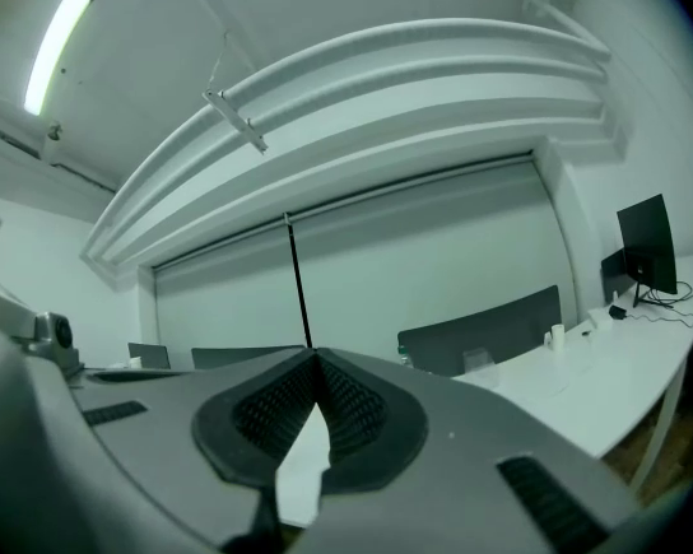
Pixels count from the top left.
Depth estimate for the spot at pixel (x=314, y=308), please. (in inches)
44.5 in

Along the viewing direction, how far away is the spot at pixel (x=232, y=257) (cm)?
127.1 cm

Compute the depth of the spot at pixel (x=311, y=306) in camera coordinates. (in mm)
1135 mm

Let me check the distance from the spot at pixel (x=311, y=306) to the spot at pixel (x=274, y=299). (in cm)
26.2 cm

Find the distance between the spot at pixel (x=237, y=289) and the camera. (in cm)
124.6 cm

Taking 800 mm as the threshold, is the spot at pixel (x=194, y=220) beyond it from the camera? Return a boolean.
true

